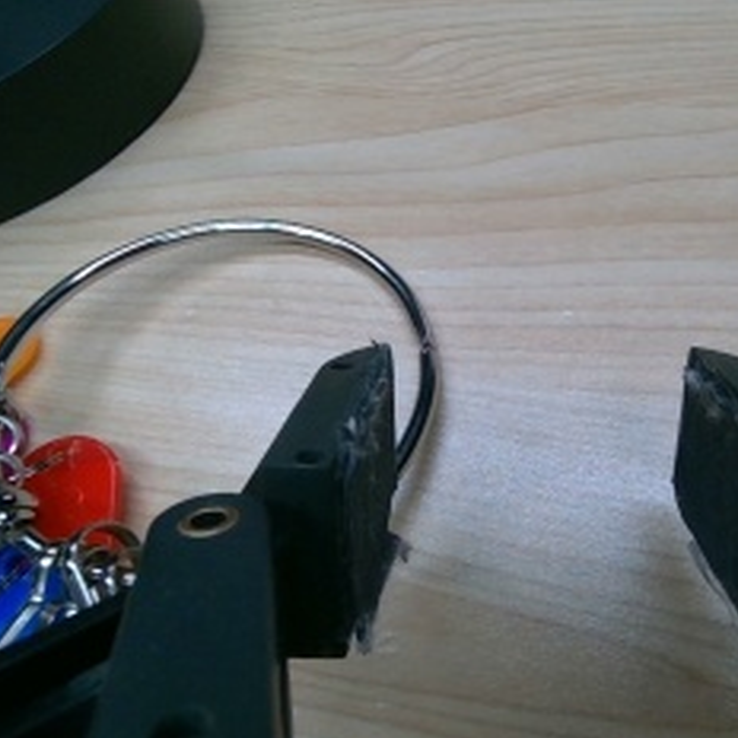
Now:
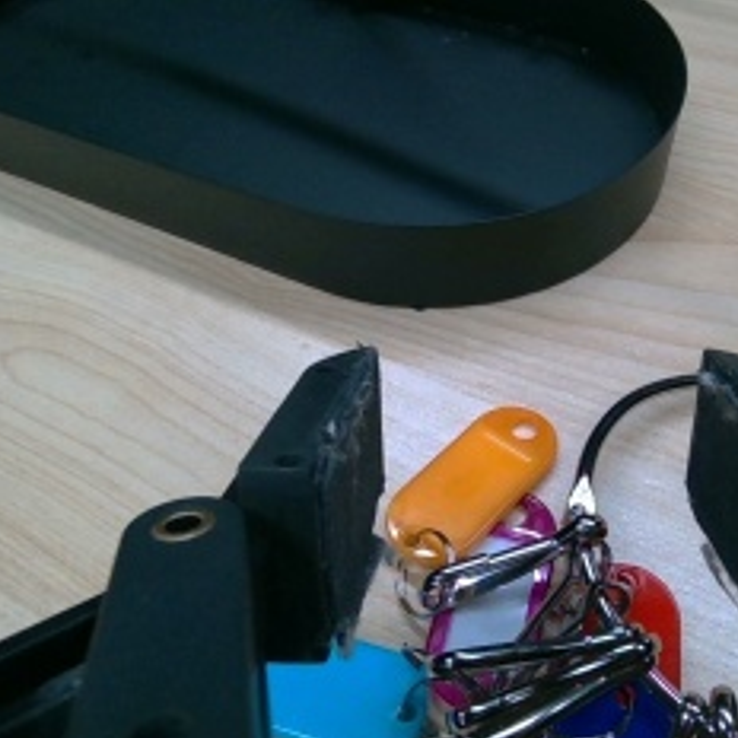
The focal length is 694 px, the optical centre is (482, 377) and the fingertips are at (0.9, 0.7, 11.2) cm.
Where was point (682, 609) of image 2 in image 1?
[128, 464]
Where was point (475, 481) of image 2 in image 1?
out of view
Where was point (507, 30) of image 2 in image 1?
out of view
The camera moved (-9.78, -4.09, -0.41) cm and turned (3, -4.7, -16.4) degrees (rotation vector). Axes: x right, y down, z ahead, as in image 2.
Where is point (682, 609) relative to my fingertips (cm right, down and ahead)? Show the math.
Match in image 1: (128, 464)
Lens distortion: small
Without the rotation = (128, 464) rotated by (-3, 4.7, 16.4) degrees = (180, 404)
Parallax in x = 180 - 682 = -502 px
Pixels from centre = 180 - 482 = -302 px
Depth = (focal length * move right - pixels from centre * move ahead) / parallax = (694 * (-9.78) - (-302) * (-0.41)) / (-502) = (-6787.32 - 123.82) / (-502) = -6911.14 / (-502) = 13.8 cm
Right of the camera = (x - centre x) * depth / focal length = (682 - 482) * 13.8 / 694 = 4.0 cm
Down from the camera = (y - centre y) * depth / focal length = (609 - 377) * 13.8 / 694 = 4.6 cm
From the fingertips = (right, down, depth) - fingertips = (4.0, 4.6, 13.8) - (0.9, 0.7, 11.2) = (3.1, 3.9, 2.6) cm
Would closing now pinch that exact spot? no
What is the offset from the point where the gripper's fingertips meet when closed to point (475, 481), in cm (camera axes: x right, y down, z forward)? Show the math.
Match in image 1: out of view, so can't triangulate
Depth by eye ~ 15.4 cm
Right of the camera = (x - centre x) * depth / focal length = (475 - 482) * 15.4 / 694 = -0.2 cm
Down from the camera = (y - centre y) * depth / focal length = (481 - 377) * 15.4 / 694 = 2.3 cm
From the fingertips = (right, down, depth) - fingertips = (-0.2, 2.3, 15.4) - (0.9, 0.7, 11.2) = (-1.1, 1.6, 4.2) cm
Would closing now pinch that exact spot? no
